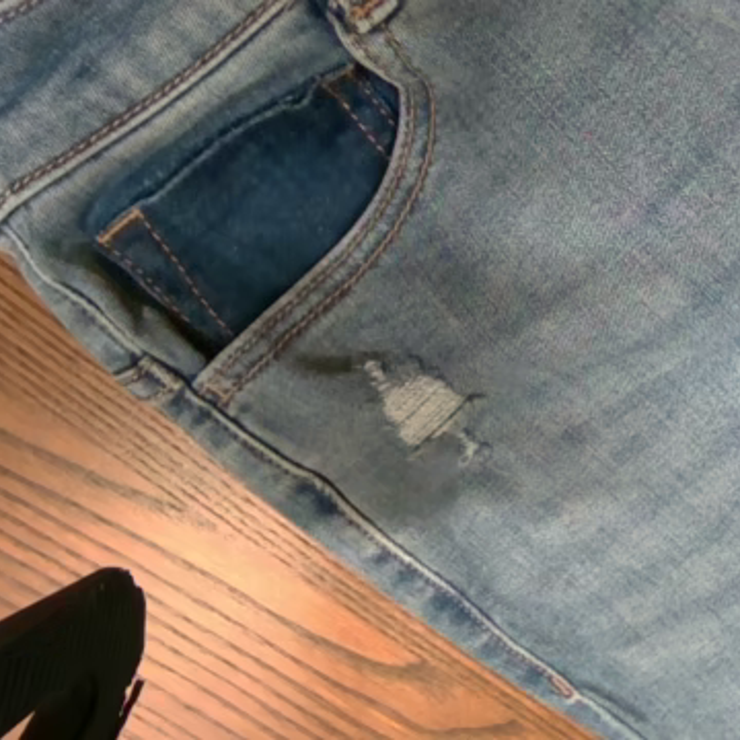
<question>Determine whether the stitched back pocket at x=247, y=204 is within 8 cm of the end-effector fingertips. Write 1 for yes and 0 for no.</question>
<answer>0</answer>
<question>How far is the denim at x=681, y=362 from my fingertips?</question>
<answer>11.3 cm</answer>
